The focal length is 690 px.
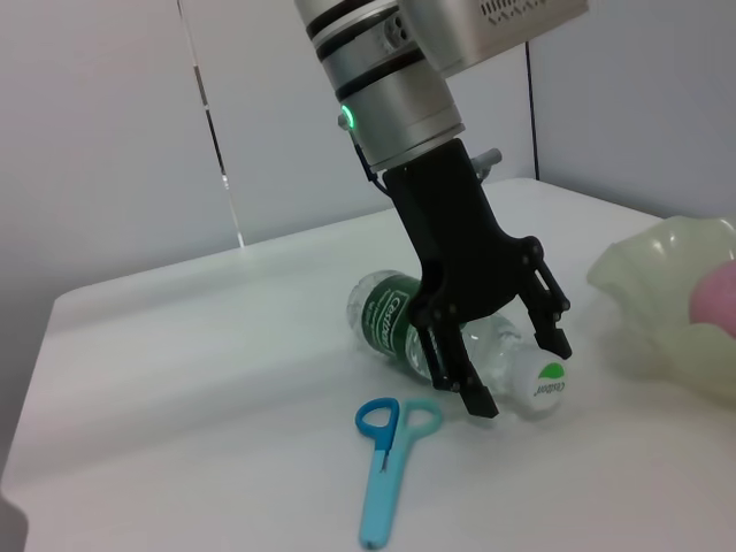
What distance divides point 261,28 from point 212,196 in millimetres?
199

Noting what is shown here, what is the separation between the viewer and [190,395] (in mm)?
509

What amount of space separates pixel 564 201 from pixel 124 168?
0.499 meters

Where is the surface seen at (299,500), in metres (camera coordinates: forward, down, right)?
(0.378, 0.121, -0.041)

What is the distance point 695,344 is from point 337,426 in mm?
213

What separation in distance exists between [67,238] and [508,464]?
606mm

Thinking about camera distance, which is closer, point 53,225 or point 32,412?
point 32,412

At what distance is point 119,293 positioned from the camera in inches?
29.43

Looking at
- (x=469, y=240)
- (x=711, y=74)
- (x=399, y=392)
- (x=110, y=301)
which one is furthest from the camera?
(x=110, y=301)

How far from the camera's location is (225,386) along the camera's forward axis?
0.512m

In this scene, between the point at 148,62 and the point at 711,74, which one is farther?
the point at 148,62

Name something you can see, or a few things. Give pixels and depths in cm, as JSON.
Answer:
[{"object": "bottle", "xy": [390, 319], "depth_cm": 46.6}]

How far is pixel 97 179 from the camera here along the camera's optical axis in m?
0.781

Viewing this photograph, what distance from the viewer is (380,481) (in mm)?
374

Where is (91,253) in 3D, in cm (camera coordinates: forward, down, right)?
(80.6, -2.8, -32.6)

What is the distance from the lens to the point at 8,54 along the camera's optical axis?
71.3 centimetres

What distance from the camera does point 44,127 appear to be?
0.746 meters

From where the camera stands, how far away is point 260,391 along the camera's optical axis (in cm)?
49.8
